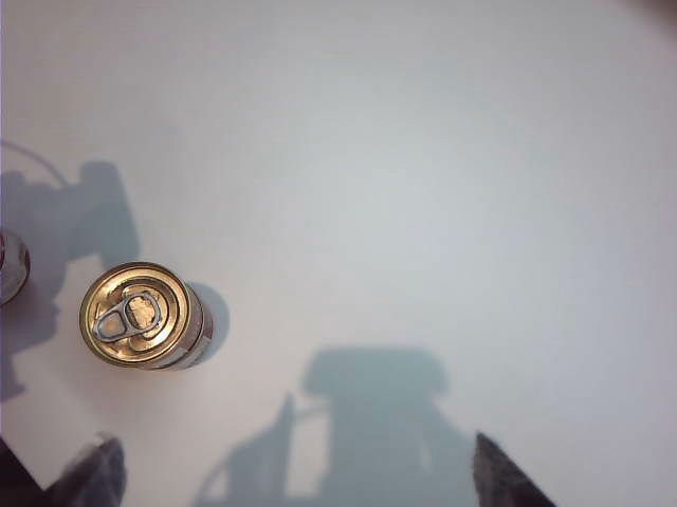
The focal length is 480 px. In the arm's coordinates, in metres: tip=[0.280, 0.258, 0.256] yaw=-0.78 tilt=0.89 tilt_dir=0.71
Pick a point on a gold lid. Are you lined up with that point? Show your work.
Gold lid: pixel (134, 311)
Going straight down, the gripper lands at: (298, 426)
Offset right in the image ~ -0.087 m
Offset up in the image ~ 0.056 m
Image right, in the arm's axes = (cos(yaw), sin(yaw)) = (cos(-0.78), sin(-0.78)) = (0.711, -0.703)
Image up, in the arm's axes = (-sin(yaw), cos(yaw)) = (0.703, 0.711)
Move = offset right * image right + offset up * image up = -0.087 * (0.711, -0.703) + 0.056 * (0.703, 0.711) = (-0.022, 0.101) m
New position = tip + move = (0.280, 0.258) + (-0.022, 0.101) = (0.258, 0.359) m
Length of the move = sqrt((-0.022)**2 + 0.101**2) = 0.103 m
Lined up (within 0.02 m)? 0.103 >= 0.02, so no
